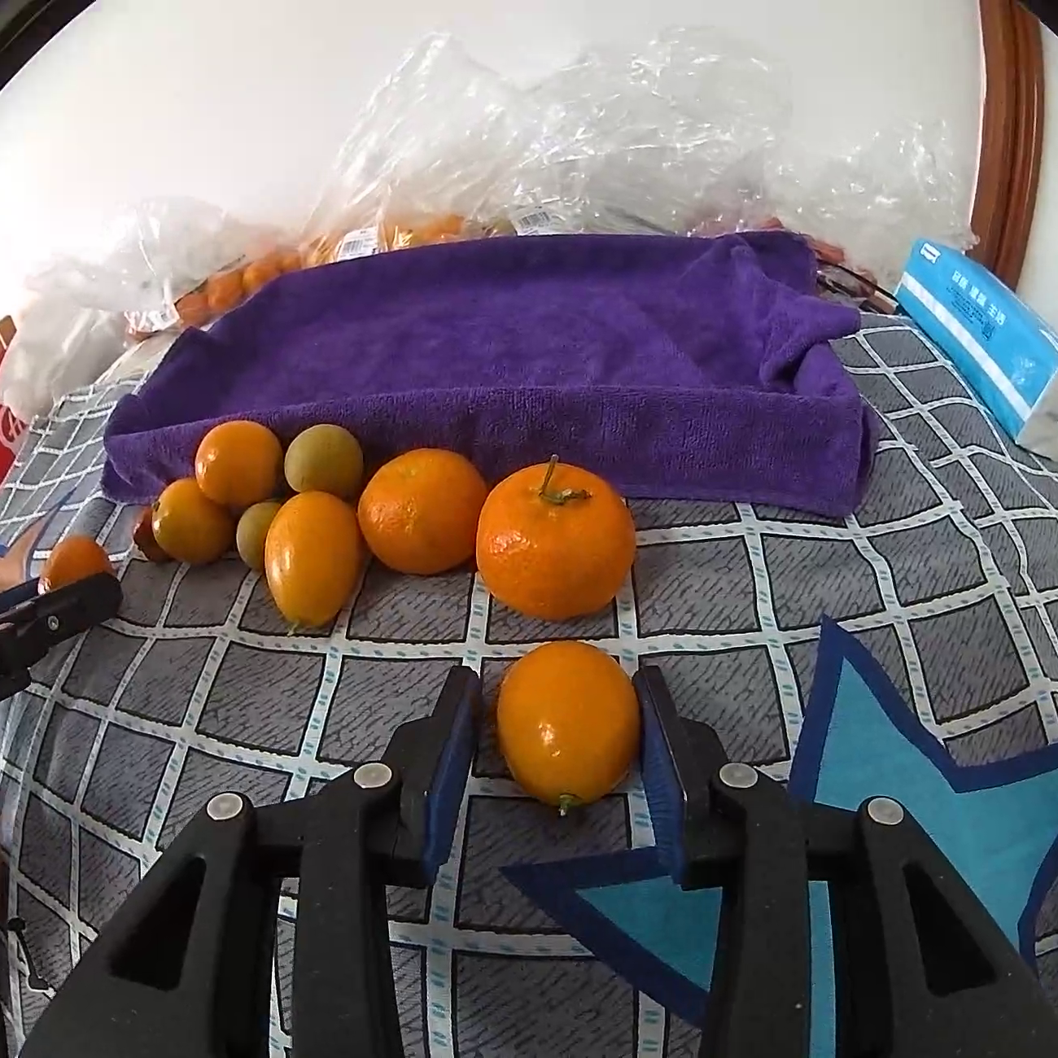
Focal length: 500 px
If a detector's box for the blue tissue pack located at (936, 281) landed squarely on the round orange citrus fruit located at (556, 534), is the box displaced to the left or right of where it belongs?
left

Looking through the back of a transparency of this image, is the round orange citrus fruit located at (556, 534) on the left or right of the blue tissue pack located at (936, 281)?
right

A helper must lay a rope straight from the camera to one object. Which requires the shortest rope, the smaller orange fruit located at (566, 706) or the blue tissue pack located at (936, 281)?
the smaller orange fruit

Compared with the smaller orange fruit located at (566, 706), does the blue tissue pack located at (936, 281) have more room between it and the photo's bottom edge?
yes

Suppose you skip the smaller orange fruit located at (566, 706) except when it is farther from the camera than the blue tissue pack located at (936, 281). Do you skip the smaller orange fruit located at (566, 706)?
yes

